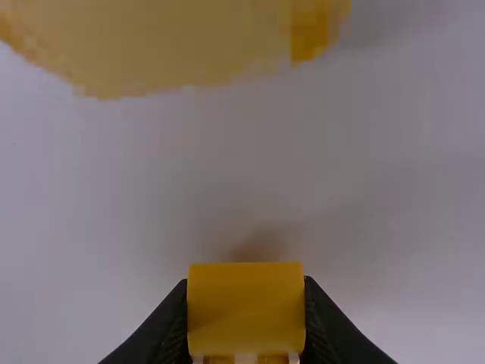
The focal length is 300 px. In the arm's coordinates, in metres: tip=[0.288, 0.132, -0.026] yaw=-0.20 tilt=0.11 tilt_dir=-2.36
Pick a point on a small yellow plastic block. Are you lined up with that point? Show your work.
Small yellow plastic block: pixel (246, 312)
Where the gripper would land: (245, 294)
Offset right in the image ~ 0.001 m
Offset up in the image ~ 0.010 m (measured in the arm's xy plane; from this camera angle, the point appears below the landing spot)
Image right, in the arm's axes = (cos(yaw), sin(yaw)) = (cos(-0.20), sin(-0.20)) = (0.980, -0.199)
Image up, in the arm's axes = (-sin(yaw), cos(yaw)) = (0.199, 0.980)
Move = offset right * image right + offset up * image up = 0.001 * (0.980, -0.199) + 0.010 * (0.199, 0.980) = (0.003, 0.010) m
New position = tip + move = (0.288, 0.132) + (0.003, 0.010) = (0.291, 0.142) m
Distance to move = sqrt(0.003**2 + 0.010**2) = 0.010 m
Lined up (within 0.02 m)? 0.010 < 0.02, so yes
